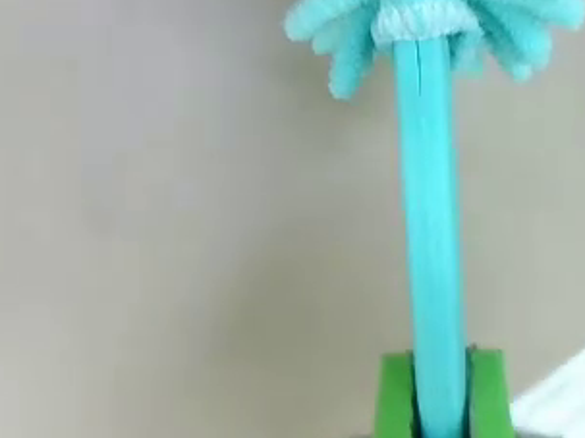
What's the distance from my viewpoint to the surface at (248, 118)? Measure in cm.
Approximately 29.9 cm.
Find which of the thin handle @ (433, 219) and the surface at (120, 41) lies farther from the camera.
The surface at (120, 41) sits farther back.
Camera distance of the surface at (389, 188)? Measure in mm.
About 307 mm from the camera.
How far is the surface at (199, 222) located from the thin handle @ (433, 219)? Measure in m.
Close to 0.197 m.
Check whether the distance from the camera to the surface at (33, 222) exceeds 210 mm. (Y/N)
Y
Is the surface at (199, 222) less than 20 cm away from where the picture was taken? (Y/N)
N
